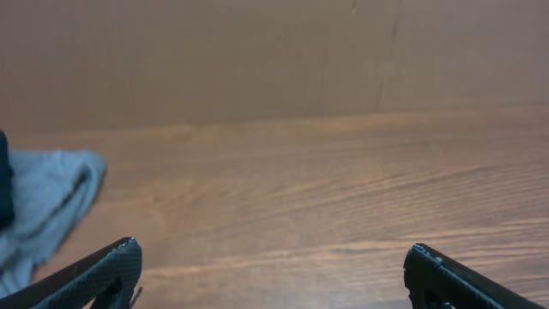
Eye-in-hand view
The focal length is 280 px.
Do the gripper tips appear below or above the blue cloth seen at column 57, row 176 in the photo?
below
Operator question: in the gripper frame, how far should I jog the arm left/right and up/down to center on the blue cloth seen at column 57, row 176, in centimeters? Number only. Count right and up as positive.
-27.0, -10.2
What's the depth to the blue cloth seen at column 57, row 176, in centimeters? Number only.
34.2
